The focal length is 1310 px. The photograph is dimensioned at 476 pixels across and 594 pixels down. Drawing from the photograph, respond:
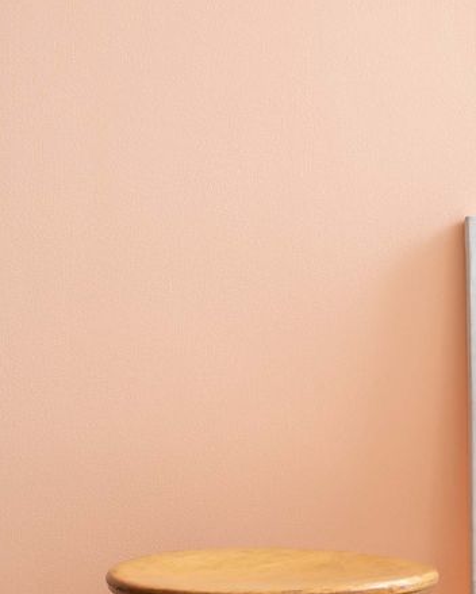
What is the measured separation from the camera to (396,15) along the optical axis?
2.00m

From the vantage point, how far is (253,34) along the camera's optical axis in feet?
6.53

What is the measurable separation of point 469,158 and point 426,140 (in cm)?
7

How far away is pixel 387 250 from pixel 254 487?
0.41 m

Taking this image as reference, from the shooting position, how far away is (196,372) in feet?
6.42

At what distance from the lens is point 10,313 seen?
76.5 inches

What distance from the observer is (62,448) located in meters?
1.93

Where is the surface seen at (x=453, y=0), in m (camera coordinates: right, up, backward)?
(0.32, 0.44, -2.01)

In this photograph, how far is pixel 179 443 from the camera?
194cm

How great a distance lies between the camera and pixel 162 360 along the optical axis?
1.95 meters

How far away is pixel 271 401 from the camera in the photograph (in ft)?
6.43

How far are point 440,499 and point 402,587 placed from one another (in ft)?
1.45

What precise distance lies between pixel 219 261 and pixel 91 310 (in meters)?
0.21

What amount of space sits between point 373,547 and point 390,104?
0.66 m

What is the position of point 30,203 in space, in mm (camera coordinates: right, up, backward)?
(-310, 139, -1953)

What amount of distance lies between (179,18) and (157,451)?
65 cm

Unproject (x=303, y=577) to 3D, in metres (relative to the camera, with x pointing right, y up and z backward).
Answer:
(0.08, -0.34, -1.56)

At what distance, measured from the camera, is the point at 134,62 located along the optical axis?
6.48ft
